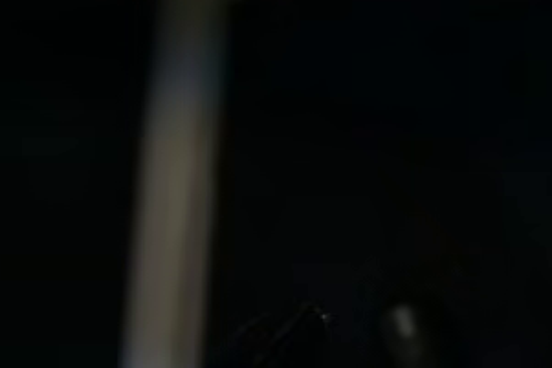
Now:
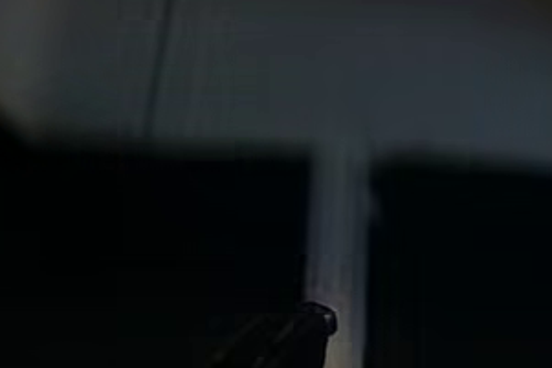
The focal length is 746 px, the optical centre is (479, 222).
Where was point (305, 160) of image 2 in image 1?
out of view
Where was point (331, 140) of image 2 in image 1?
out of view
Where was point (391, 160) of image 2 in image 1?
out of view
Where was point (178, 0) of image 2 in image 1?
out of view
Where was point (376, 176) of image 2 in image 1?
out of view
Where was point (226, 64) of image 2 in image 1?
out of view
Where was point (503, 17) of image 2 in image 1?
out of view
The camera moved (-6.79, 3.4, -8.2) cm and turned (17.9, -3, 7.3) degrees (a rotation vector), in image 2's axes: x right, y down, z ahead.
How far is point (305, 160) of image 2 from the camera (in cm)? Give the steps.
Match in image 1: out of view, so can't triangulate
Estimated depth ≈ 71.6 cm
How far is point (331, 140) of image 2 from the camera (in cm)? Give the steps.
Match in image 1: out of view, so can't triangulate
Estimated depth ≈ 72.9 cm
